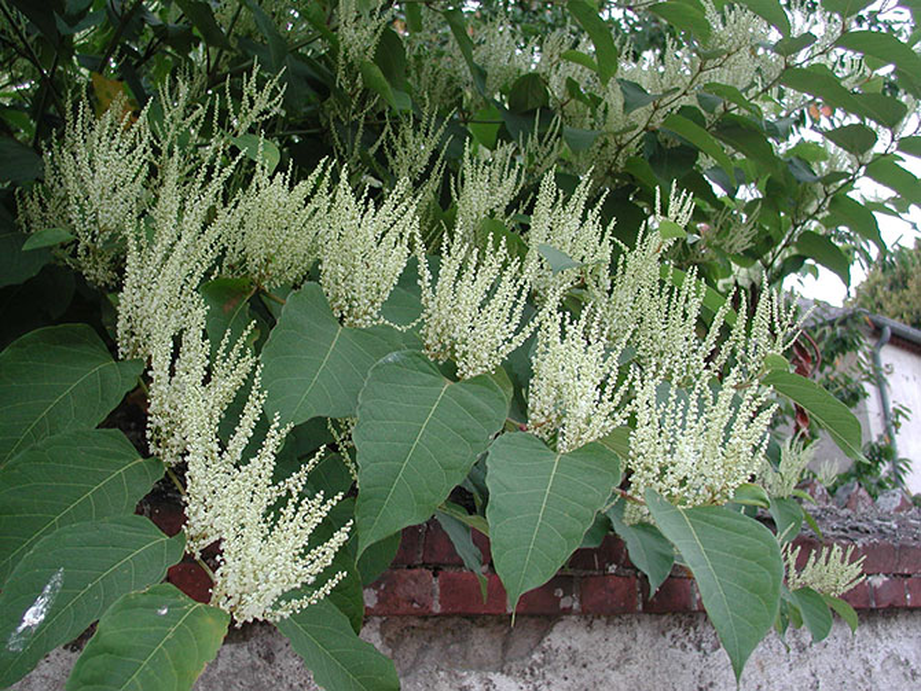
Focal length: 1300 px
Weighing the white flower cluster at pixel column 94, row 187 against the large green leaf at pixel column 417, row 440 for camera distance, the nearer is the large green leaf.
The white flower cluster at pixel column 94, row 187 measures 8.5cm across.
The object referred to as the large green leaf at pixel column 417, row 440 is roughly 13.0cm long.
